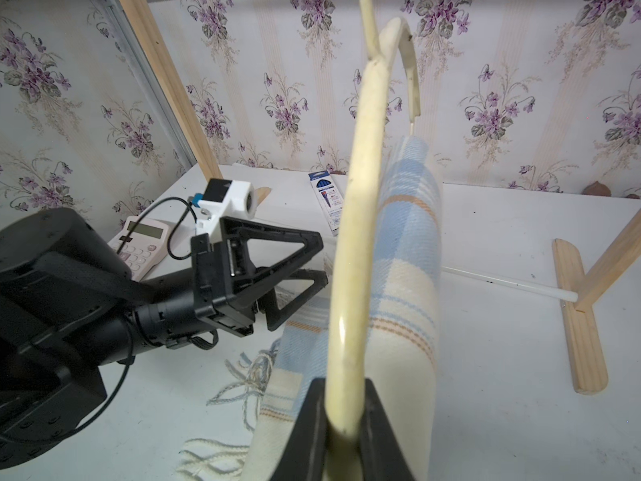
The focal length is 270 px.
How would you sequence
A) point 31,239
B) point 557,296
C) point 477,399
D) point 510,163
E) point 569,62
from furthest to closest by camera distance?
1. point 510,163
2. point 569,62
3. point 557,296
4. point 477,399
5. point 31,239

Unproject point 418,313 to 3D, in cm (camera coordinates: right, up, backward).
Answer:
(6.2, -4.3, -16.7)

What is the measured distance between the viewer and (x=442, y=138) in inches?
21.75

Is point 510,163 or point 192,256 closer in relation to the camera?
point 192,256

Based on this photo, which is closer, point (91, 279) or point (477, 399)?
point (91, 279)

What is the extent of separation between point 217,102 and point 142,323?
2.065 ft

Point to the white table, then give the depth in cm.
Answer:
(491, 375), 31.0 cm

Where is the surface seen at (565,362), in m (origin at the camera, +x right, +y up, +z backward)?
(0.293, -0.136, -0.305)

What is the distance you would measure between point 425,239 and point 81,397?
0.267 meters

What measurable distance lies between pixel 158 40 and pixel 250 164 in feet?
1.347

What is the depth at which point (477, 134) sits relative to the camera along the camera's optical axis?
1.715 feet

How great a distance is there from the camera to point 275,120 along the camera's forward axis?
2.207 feet

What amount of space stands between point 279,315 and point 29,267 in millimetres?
185

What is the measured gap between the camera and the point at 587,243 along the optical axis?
16.18 inches

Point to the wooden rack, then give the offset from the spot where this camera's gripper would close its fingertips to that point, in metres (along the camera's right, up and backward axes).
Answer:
[580, 317], offset (0.327, -0.041, -0.230)

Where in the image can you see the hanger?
(359, 208)

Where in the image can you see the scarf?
(407,259)

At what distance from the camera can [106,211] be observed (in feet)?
2.152

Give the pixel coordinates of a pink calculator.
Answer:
[139,242]

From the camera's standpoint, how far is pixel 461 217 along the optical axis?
496 mm

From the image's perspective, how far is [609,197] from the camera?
0.490m

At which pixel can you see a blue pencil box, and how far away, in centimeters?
(327, 196), 57.9 centimeters

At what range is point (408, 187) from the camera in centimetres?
22.3
